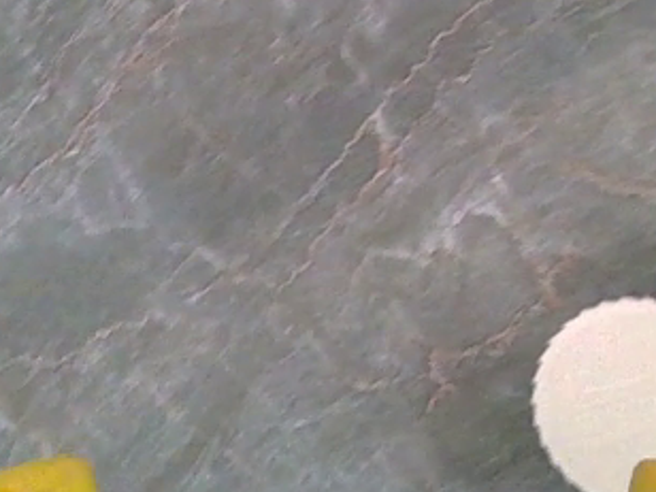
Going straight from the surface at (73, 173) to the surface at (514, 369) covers 5.0 inches.
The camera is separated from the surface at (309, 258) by 7.9 inches.
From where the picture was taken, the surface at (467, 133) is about 7.4 inches away.
